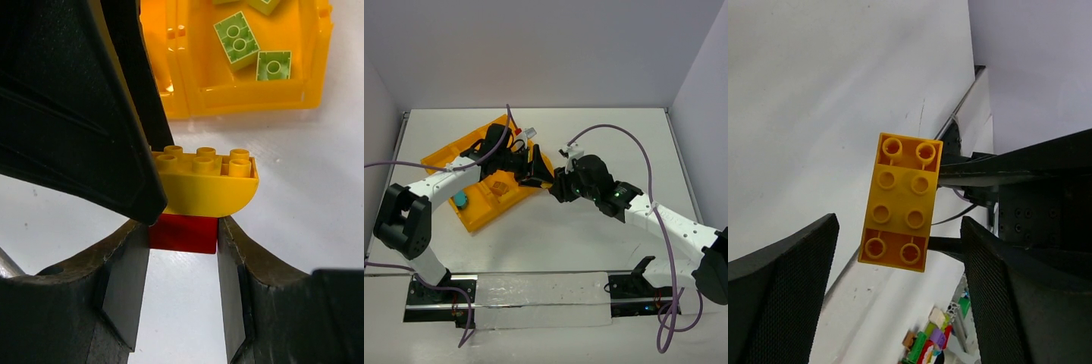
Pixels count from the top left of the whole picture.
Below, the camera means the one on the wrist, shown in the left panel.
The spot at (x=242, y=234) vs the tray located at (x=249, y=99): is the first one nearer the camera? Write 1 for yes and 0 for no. 1
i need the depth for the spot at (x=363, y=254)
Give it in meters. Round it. 0.26m
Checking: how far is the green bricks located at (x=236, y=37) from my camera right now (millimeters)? 289mm
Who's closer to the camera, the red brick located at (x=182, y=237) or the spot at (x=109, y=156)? the spot at (x=109, y=156)
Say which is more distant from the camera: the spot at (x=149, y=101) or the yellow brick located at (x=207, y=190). the spot at (x=149, y=101)
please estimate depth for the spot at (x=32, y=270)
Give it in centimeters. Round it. 36cm
